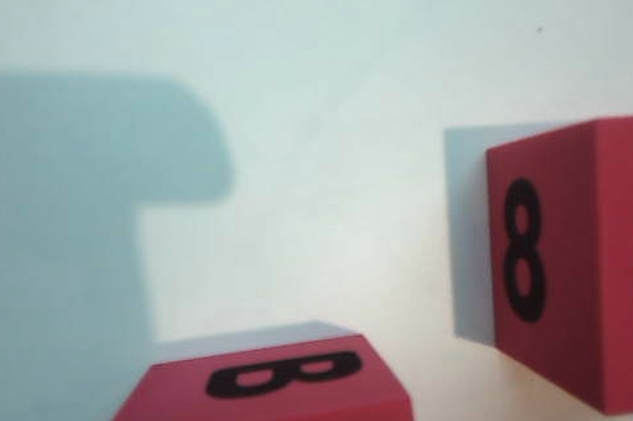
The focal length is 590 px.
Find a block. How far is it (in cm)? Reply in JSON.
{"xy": [621, 215], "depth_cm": 9.8}
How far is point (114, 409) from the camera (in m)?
0.141
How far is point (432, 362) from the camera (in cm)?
15.0
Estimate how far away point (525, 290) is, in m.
0.128
